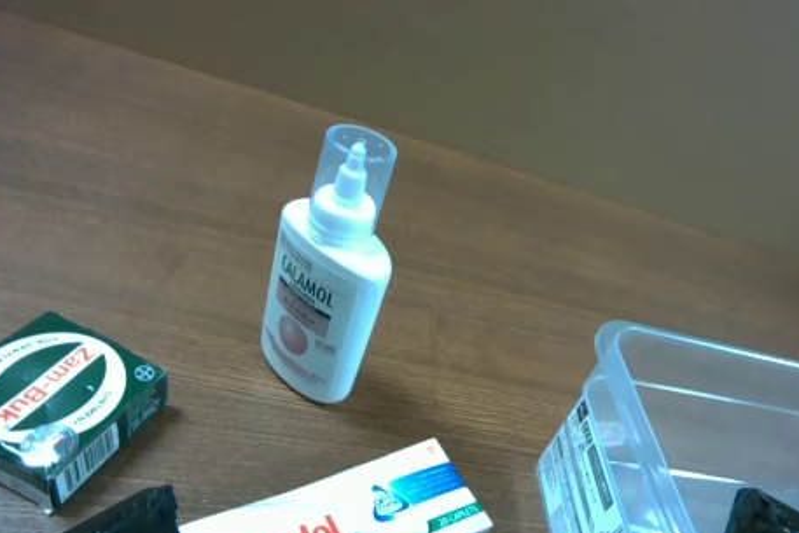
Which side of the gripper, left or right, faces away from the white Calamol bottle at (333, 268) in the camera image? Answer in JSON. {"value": "right"}
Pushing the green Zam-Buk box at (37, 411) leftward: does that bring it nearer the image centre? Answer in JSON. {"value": "no"}
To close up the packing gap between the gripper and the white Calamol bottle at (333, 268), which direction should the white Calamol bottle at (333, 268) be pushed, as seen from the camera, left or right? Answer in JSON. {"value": "right"}
